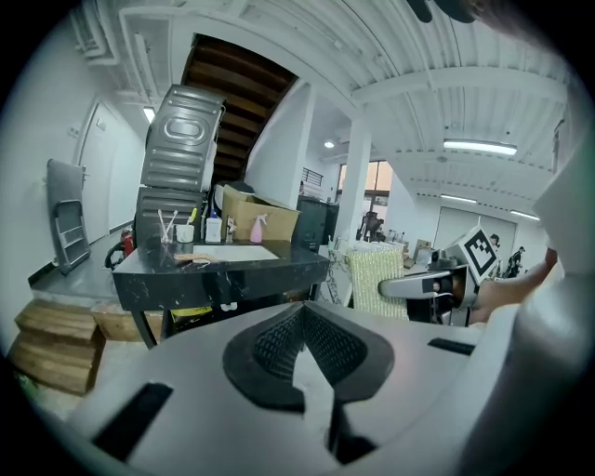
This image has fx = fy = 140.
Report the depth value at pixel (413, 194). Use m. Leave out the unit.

4.98

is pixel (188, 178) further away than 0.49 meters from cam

Yes

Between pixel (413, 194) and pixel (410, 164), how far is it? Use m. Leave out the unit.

2.87

